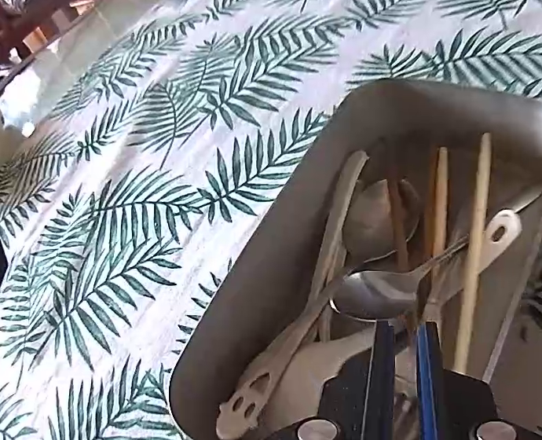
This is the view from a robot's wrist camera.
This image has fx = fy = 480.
| 3D dist the metal spoon at (379,290) to the metal tray at (265,270) | 57 mm |
| farther from lens, the metal tray at (265,270) or pixel (301,0) | pixel (301,0) |
| the metal spoon at (379,290) camera range | 213 mm |
| pixel (493,102) distance from viewpoint | 224 mm |
| farther from camera (pixel (232,196) vs pixel (470,287)) | pixel (232,196) |
